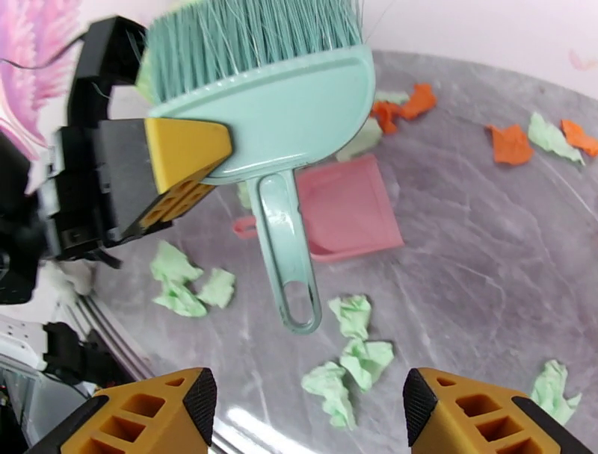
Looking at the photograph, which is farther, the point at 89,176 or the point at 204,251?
the point at 204,251

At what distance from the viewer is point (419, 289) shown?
33.1 centimetres

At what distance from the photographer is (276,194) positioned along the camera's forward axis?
0.472ft

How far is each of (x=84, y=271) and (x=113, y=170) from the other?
0.566m

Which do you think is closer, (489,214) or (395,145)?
(489,214)

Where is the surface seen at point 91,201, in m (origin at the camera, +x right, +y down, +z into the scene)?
(-0.113, -0.014, 0.136)

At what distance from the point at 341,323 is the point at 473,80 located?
1.502 ft

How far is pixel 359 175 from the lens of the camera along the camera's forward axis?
0.432 meters

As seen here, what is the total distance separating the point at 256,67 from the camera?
139mm

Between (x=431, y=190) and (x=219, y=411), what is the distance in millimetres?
394

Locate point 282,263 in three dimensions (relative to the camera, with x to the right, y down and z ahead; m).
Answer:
(-0.011, 0.016, 0.148)

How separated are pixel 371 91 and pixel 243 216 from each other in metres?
0.365

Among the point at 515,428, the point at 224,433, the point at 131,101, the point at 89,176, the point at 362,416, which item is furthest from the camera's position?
the point at 131,101

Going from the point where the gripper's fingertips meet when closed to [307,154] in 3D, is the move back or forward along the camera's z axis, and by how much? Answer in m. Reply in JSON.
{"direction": "forward", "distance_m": 0.050}

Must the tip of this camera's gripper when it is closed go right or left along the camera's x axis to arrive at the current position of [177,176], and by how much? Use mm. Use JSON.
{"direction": "left", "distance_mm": 57}

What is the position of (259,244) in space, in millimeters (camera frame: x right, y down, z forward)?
(-66, 23, 437)

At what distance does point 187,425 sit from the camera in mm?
67

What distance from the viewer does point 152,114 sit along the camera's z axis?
14.6 centimetres

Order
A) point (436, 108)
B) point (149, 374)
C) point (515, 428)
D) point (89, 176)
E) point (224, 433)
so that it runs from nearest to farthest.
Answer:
point (515, 428) < point (89, 176) < point (224, 433) < point (149, 374) < point (436, 108)

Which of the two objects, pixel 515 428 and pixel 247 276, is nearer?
pixel 515 428

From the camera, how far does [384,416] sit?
277mm

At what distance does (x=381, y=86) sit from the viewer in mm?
509

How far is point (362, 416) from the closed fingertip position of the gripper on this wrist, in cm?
25.3

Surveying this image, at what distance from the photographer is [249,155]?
0.144 m

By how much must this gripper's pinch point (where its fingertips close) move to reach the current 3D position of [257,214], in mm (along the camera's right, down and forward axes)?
(-25, -55, 55)

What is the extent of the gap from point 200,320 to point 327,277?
7.49 inches

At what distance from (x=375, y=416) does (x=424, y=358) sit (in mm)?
80
